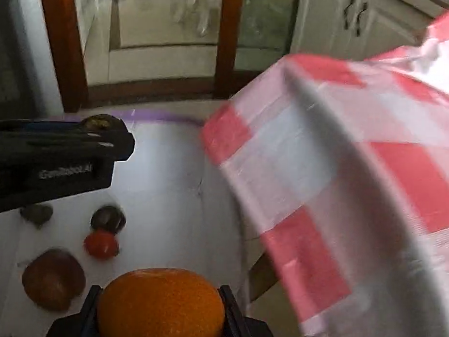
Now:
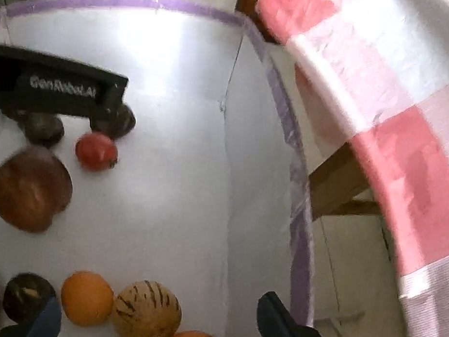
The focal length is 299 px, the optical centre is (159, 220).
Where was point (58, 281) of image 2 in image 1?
out of view
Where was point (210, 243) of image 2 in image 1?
hidden
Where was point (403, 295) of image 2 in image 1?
[304, 334]
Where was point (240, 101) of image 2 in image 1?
[210, 190]
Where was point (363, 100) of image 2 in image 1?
[268, 207]
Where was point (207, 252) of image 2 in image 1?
hidden
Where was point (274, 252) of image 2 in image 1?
hidden
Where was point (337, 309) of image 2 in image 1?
out of view
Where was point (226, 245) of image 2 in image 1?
hidden
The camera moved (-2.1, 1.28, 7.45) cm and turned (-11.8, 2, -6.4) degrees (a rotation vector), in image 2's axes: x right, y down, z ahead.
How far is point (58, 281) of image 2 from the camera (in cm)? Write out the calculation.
Same point in image 1: out of view, so can't triangulate
Depth ≈ 22.4 cm
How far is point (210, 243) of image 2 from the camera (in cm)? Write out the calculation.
Same point in image 1: hidden, so can't triangulate
Depth ≈ 24.8 cm
